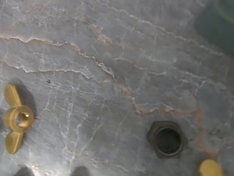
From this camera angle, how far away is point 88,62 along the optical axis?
14.4 cm

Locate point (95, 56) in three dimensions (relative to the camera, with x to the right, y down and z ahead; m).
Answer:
(-0.016, -0.021, 0.144)

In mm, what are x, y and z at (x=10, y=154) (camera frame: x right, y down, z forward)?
(-84, 49, 142)

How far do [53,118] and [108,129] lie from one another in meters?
0.04

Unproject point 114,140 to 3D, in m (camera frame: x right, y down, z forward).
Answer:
(-0.003, 0.035, 0.142)

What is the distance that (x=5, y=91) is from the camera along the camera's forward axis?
0.452 ft

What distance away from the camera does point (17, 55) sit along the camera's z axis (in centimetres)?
14.4

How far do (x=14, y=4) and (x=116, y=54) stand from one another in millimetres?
90

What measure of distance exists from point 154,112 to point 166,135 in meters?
0.02

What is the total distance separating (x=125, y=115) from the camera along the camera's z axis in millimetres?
142

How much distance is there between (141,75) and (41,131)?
82 mm

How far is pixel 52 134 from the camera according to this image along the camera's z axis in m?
0.14

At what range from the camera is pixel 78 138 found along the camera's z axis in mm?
142

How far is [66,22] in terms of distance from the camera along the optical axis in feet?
0.47

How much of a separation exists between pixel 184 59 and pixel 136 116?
0.05 meters

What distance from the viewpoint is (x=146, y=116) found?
0.14 m

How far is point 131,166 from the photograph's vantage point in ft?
0.46

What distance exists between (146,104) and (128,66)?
0.089 ft
